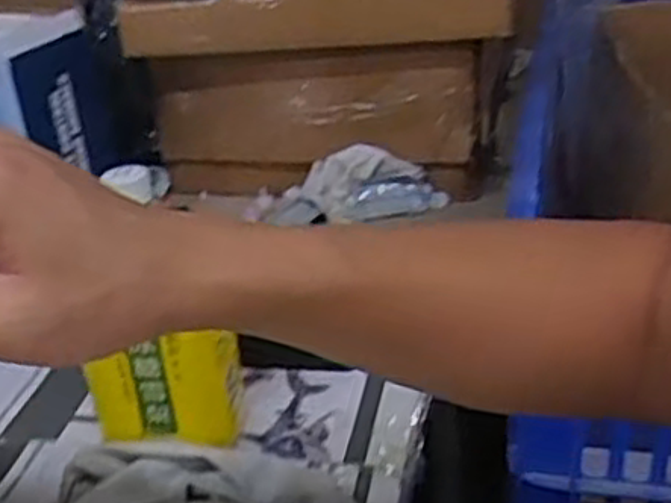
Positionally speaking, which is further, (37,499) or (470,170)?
(470,170)

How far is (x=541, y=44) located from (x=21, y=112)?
61.4 centimetres

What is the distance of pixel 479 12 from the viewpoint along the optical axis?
86.3cm

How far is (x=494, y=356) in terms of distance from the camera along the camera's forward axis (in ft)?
1.344

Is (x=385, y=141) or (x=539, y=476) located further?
(x=385, y=141)

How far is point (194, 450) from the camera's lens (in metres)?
0.605

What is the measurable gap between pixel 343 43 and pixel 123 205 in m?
0.596

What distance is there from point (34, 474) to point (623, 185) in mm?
601

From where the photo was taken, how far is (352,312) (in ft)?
1.260

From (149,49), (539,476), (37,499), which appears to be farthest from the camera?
(149,49)

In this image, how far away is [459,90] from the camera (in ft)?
3.131

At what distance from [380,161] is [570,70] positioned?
335mm

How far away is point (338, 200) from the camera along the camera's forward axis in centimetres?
97.2

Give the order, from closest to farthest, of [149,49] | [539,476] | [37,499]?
[37,499], [539,476], [149,49]

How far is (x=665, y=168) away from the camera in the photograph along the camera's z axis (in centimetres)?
67.4

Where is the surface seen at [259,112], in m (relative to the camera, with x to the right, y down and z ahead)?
(-0.084, -0.145, 1.012)

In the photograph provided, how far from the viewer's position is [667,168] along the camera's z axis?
673 mm

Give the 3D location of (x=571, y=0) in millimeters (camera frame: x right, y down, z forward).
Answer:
(259, -279, 1131)

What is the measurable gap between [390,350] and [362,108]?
60.2cm

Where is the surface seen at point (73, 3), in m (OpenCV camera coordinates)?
(-0.258, -0.240, 0.921)

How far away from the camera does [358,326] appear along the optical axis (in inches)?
15.35

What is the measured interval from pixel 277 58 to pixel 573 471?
0.480 m
